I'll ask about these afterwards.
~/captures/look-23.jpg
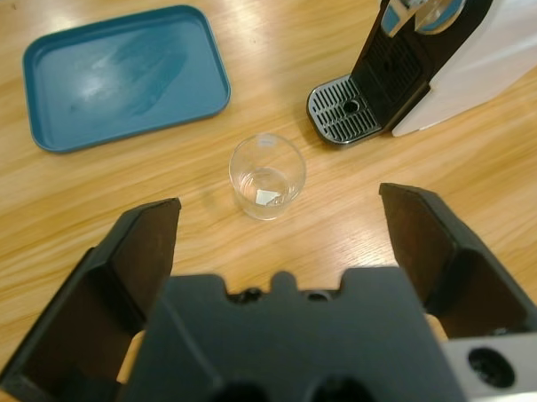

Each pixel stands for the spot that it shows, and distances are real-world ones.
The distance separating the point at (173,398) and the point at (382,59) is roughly 32.9 centimetres.
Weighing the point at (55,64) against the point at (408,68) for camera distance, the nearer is the point at (408,68).
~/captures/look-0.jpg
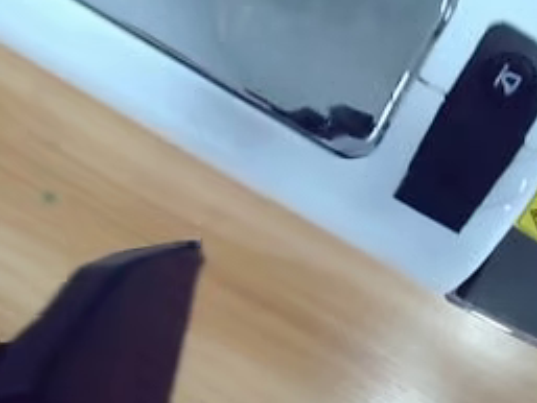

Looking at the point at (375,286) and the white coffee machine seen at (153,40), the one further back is the point at (375,286).
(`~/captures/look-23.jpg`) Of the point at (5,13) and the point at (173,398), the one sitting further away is the point at (5,13).
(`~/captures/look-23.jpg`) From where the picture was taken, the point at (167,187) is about 31.7 centimetres away.
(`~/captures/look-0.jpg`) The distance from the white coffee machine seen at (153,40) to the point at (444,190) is 7.8 centimetres.
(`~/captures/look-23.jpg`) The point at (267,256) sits 30.3 centimetres from the camera.
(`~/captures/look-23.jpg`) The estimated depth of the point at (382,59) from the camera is 28.1 centimetres.
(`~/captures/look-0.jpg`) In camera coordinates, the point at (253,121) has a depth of 16.2 centimetres.
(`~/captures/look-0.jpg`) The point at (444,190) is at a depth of 14.8 centimetres.
